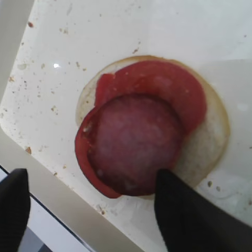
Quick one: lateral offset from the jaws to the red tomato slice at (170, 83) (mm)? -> 41 millimeters to the right.
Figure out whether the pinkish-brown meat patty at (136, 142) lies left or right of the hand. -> Right.
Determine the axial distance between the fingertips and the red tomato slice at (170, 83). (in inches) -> 1.3 inches.
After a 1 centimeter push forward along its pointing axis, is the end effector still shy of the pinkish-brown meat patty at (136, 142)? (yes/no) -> Yes.
